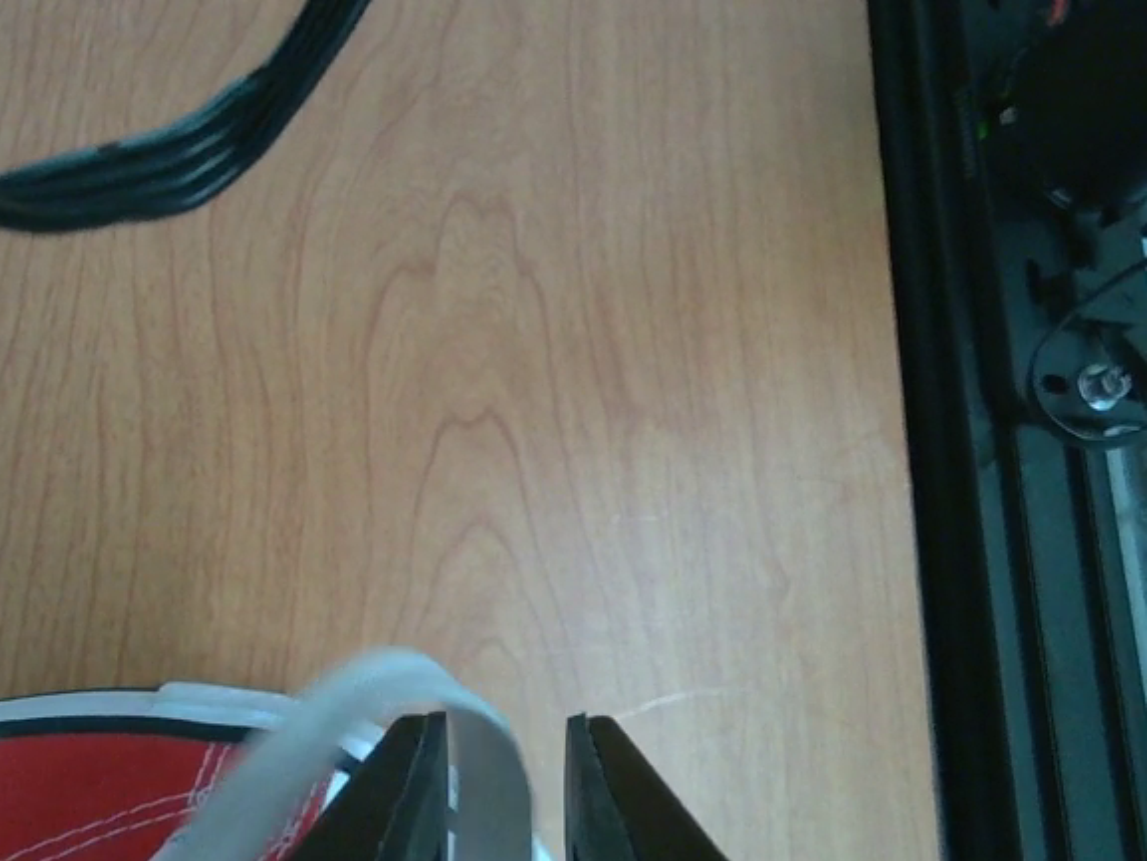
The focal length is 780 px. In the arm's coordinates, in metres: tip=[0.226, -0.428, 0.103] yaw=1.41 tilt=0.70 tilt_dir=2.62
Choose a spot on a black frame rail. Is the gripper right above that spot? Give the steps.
Black frame rail: at (988, 499)
Where the gripper would land: (395, 711)
Error right in the picture ≈ 0.182 m
Error up in the picture ≈ 0.060 m
Picture right, in the arm's axes = (cos(yaw), sin(yaw)) = (cos(1.41), sin(1.41)) = (0.160, 0.987)
Picture up, in the arm's axes = (-sin(yaw), cos(yaw)) = (-0.987, 0.160)
Move = error right × picture right + error up × picture up = 0.182 × (0.160, 0.987) + 0.060 × (-0.987, 0.160) = (-0.030, 0.189) m
Goal = tip + move = (0.226, -0.428) + (-0.030, 0.189) = (0.196, -0.239) m
Length of the move = √((-0.030)² + 0.189²) = 0.191 m
Lined up (within 0.02 m)? 0.191 ≥ 0.02, so no
